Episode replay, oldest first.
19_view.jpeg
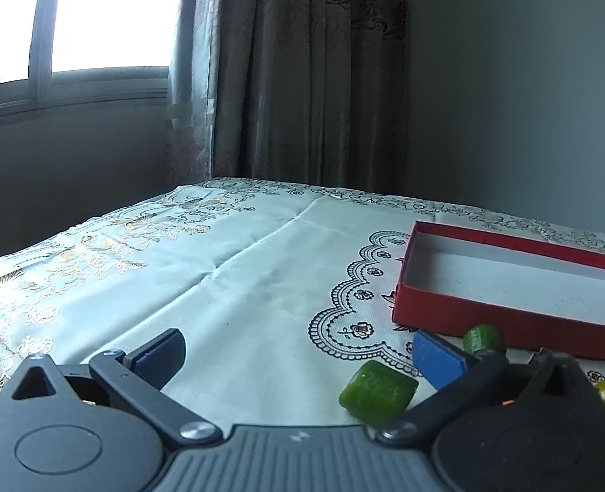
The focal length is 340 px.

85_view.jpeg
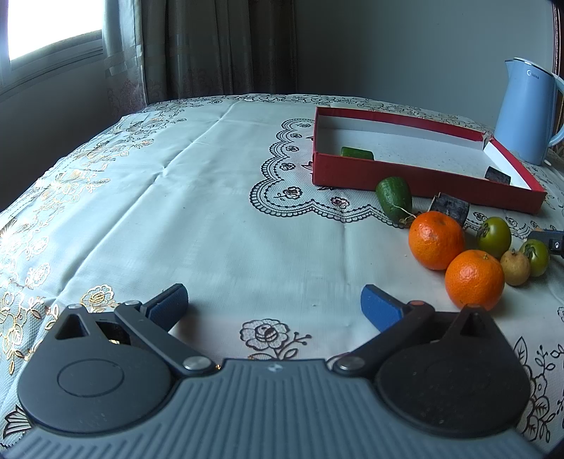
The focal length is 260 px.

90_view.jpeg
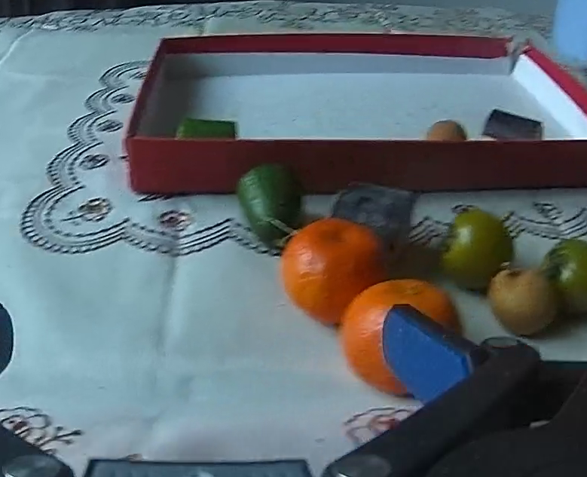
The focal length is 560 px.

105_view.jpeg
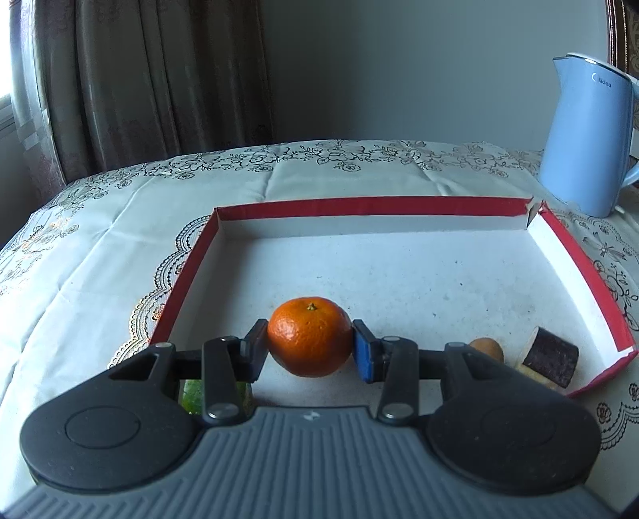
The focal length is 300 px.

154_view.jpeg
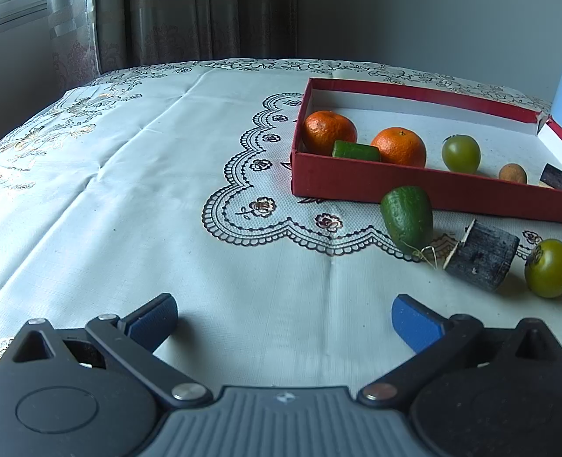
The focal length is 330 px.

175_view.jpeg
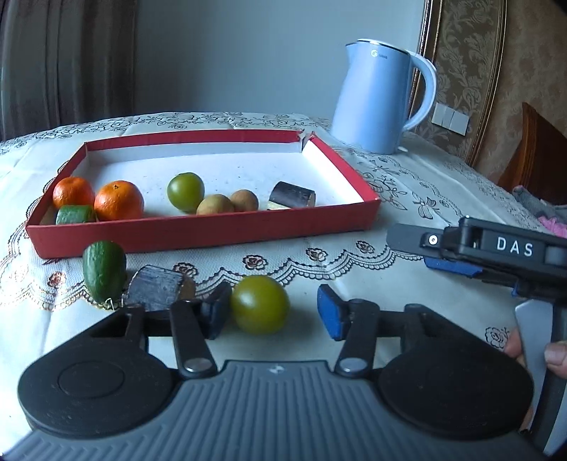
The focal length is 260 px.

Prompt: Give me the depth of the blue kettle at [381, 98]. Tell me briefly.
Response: 440 millimetres from the camera.

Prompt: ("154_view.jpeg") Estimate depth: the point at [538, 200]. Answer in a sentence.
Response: It's 189 millimetres away.

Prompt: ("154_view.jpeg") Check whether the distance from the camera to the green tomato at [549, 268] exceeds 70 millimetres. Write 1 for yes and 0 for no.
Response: 1

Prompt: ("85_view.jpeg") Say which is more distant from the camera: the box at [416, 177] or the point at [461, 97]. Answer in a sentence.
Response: The point at [461, 97] is farther.

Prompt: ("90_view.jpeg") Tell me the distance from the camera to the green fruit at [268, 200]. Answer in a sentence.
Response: The camera is 262 millimetres from the green fruit at [268, 200].

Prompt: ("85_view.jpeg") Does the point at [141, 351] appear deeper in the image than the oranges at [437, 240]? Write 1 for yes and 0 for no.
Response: 0

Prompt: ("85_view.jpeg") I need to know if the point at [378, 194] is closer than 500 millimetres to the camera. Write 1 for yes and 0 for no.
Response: 1

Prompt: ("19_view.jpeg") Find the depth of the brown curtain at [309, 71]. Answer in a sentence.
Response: The brown curtain at [309, 71] sits about 884 millimetres away.

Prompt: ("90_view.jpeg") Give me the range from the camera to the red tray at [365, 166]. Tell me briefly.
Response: Estimated at 298 millimetres.

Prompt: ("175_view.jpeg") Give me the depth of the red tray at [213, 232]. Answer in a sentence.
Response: The camera is 192 millimetres from the red tray at [213, 232].

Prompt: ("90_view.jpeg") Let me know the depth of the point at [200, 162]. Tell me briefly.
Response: Roughly 288 millimetres.

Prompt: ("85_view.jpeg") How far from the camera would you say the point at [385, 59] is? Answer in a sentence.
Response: That's 949 millimetres.

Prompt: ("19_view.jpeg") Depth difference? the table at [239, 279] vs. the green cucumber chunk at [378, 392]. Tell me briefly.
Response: 157 millimetres, approximately.

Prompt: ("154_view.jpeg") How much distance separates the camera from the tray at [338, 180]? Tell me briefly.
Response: Close to 210 millimetres.

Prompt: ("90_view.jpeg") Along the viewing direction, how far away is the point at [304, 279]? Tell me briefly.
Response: Around 219 millimetres.

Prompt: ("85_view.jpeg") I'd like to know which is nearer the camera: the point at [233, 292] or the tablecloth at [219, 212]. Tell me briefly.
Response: Going with the point at [233, 292].

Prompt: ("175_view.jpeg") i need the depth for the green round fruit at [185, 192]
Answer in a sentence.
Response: The depth is 218 millimetres.

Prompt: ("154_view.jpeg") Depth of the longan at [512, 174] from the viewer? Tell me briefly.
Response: Looks like 218 millimetres.

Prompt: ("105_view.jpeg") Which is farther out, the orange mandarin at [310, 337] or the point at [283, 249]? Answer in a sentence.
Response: That's the point at [283, 249].

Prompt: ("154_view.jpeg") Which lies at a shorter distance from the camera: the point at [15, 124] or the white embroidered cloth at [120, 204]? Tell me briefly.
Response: Going with the white embroidered cloth at [120, 204].

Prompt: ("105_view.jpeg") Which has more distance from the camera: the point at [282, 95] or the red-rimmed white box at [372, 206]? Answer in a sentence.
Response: The point at [282, 95] is the more distant one.

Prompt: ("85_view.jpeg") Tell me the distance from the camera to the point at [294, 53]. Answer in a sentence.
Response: It's roughly 1128 millimetres from the lens.

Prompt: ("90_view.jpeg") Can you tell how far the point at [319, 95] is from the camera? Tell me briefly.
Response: 418 millimetres, roughly.

